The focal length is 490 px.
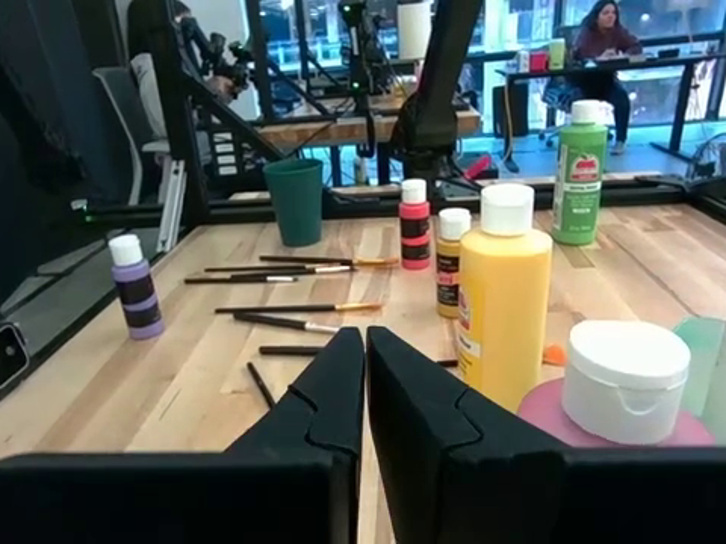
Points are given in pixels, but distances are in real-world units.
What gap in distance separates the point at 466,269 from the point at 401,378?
20.8 cm

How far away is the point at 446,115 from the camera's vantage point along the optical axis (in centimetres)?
67.9

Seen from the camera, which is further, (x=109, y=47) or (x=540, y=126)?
(x=540, y=126)

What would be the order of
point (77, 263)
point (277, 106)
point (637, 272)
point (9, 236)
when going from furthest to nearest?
point (77, 263) > point (9, 236) > point (277, 106) > point (637, 272)

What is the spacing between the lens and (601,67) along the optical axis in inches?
143.58

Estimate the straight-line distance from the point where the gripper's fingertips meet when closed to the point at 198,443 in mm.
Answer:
274

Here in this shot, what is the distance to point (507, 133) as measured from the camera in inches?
152.38

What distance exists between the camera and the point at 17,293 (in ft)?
7.967

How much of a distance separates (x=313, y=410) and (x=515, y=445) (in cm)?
2.6

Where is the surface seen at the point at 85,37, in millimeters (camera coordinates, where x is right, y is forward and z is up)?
(-1664, 2812, 1412)

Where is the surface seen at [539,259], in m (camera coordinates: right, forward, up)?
(0.092, 0.267, 0.007)

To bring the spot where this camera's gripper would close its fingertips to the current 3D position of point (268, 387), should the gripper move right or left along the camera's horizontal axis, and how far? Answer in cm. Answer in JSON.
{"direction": "left", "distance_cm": 7.8}

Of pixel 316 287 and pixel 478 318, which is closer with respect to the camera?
pixel 478 318

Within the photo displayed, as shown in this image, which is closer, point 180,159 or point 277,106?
point 180,159

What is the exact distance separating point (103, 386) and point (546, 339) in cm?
37.7

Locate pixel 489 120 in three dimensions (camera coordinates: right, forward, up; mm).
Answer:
(979, 3924, 1189)

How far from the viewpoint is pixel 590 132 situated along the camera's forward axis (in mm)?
559

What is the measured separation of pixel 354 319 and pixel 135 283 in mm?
211

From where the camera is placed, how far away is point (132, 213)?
82.0 centimetres

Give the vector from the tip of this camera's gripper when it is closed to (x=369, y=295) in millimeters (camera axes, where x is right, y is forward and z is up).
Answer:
(4, 418, -7)

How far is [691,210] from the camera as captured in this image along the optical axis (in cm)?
69.3

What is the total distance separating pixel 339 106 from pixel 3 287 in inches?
74.42

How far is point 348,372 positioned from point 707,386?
1.028 ft

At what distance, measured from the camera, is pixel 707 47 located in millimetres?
3783

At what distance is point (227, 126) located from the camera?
0.728 metres

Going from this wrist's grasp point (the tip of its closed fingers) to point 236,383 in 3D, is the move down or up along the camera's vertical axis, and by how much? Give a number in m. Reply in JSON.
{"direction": "down", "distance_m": 0.073}

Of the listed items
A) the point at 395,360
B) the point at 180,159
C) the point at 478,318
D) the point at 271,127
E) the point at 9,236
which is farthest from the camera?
the point at 9,236
